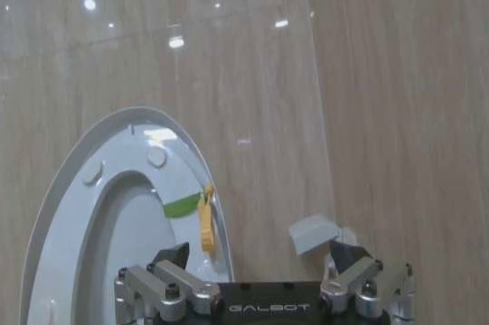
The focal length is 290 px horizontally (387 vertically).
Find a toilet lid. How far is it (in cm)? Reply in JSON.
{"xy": [103, 222], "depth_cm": 57.0}
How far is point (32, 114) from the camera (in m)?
0.85
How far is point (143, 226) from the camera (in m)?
0.59
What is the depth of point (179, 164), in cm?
57.1
